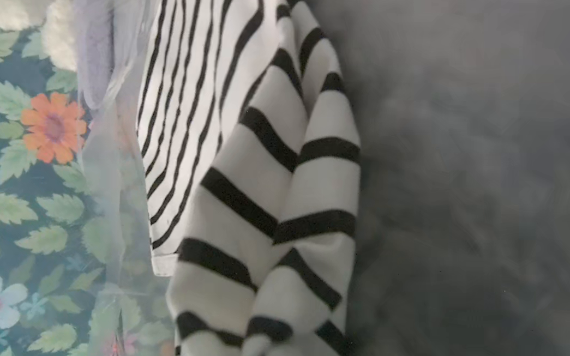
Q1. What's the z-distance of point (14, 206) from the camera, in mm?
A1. 543 millimetres.

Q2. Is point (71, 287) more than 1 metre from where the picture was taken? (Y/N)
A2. N.

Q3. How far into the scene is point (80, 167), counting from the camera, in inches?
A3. 23.1 inches.

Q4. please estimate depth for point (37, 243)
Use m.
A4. 0.574 metres.

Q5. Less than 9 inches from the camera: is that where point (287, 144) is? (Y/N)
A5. Y.

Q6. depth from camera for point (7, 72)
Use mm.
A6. 504 millimetres.

